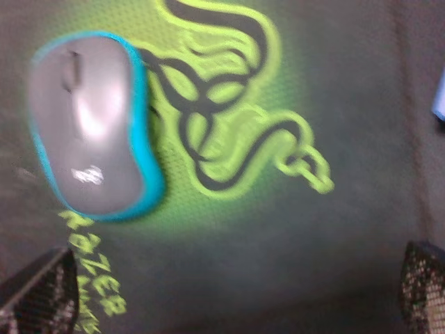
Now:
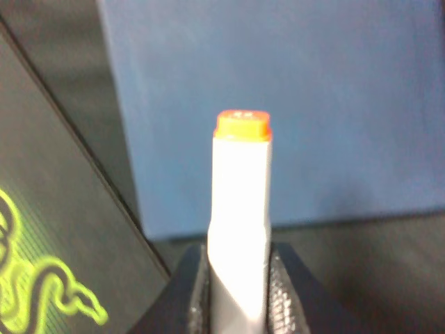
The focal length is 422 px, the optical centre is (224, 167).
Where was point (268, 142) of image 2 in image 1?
out of view
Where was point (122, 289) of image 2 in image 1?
[362, 166]
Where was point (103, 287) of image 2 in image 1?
[341, 159]
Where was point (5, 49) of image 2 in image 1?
out of view
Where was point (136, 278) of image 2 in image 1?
[384, 159]
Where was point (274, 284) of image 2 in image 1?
out of view
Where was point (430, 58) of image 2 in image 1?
out of view
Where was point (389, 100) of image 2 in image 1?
out of view
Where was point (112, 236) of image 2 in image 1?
[375, 107]
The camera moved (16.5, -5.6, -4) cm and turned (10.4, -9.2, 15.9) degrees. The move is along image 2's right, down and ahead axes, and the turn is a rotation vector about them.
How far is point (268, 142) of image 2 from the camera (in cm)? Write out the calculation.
In image 1: out of view, so can't triangulate
Depth by eye ≈ 10.6 cm
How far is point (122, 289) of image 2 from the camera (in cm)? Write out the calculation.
In image 1: (362, 166)
Lens distortion: small
With the camera's turn undone = (362, 166) rotated by (-10.4, 9.2, -15.9) degrees = (448, 194)
Parallax in x = 448 − 122 = 326 px
Pixels from centre = 448 − 224 = 224 px
Depth = (focal length × move right − pixels from centre × move ahead) ÷ parallax = (422 × 16.5 − 224 × (-4)) ÷ 326 = (6963 − (-896)) ÷ 326 = 7859 ÷ 326 = 24.1 cm
